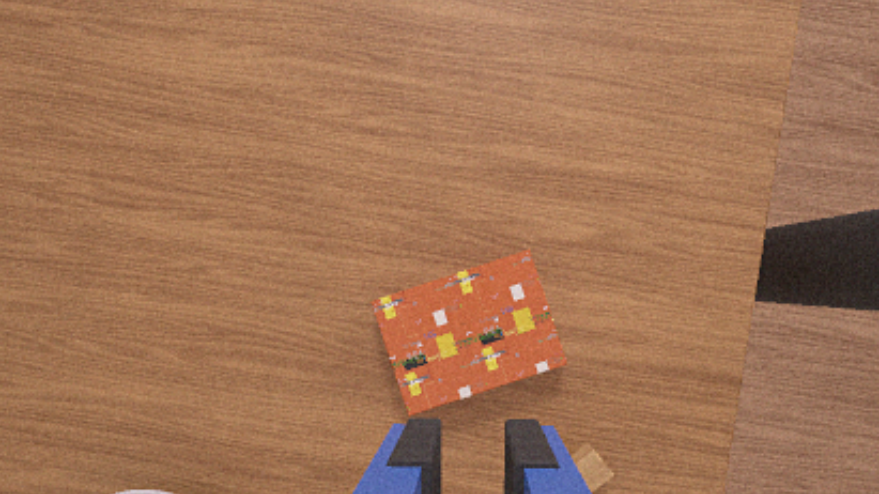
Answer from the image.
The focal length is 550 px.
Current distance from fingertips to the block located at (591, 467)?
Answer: 11.4 inches
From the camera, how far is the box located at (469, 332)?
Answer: 15.8 inches
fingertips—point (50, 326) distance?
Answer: 17.4 inches
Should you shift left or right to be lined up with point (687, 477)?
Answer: right
